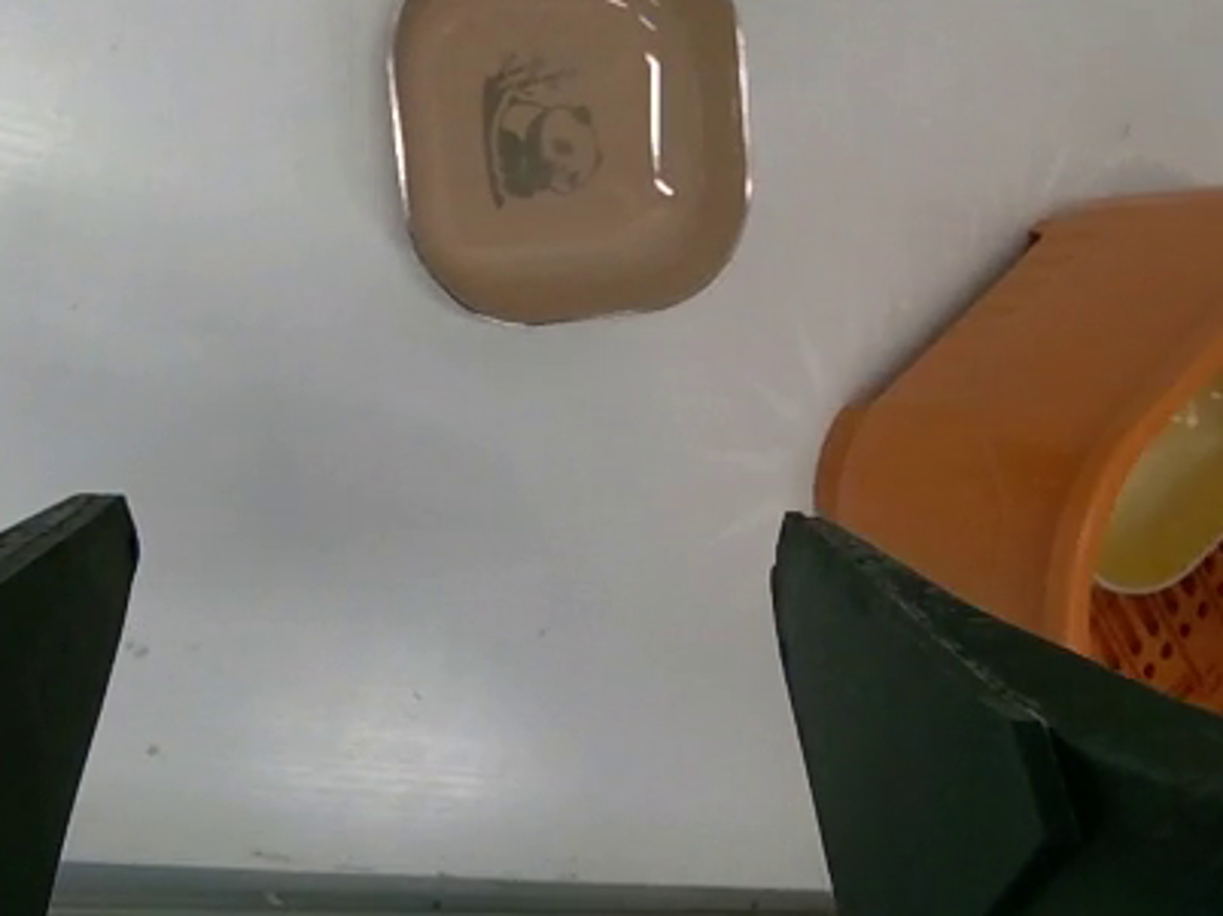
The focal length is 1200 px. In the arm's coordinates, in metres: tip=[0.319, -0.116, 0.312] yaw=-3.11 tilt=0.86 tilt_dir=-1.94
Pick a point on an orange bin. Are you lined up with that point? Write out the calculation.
Orange bin: at (984, 470)
Spot straight below the gripper: (134, 357)
Error right in the image ≈ 0.287 m
Error up in the image ≈ -0.040 m
Image right, in the arm's axes = (cos(yaw), sin(yaw)) = (cos(-3.11), sin(-3.11)) = (-1.000, -0.032)
Image up, in the arm's axes = (-sin(yaw), cos(yaw)) = (0.032, -1.000)
Move = error right × image right + error up × image up = 0.287 × (-1.000, -0.032) + (-0.040) × (0.032, -1.000) = (-0.288, 0.031) m
Goal = tip + move = (0.319, -0.116) + (-0.288, 0.031) = (0.031, -0.085) m
Length of the move = √((-0.288)² + 0.031²) = 0.290 m
Lined up (within 0.02 m)? 0.290 ≥ 0.02, so no
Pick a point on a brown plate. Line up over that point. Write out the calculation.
Brown plate: at (564, 59)
Spot straight below the gripper: (134, 357)
Error right in the image ≈ 0.165 m
Error up in the image ≈ 0.114 m
Image right, in the arm's axes = (cos(yaw), sin(yaw)) = (cos(-3.11), sin(-3.11)) = (-1.000, -0.032)
Image up, in the arm's axes = (-sin(yaw), cos(yaw)) = (0.032, -1.000)
Move = error right × image right + error up × image up = 0.165 × (-1.000, -0.032) + 0.114 × (0.032, -1.000) = (-0.161, -0.119) m
Goal = tip + move = (0.319, -0.116) + (-0.161, -0.119) = (0.158, -0.235) m
Length of the move = √((-0.161)² + (-0.119)²) = 0.200 m
Lined up already (within 0.02 m)? 0.200 ≥ 0.02, so no
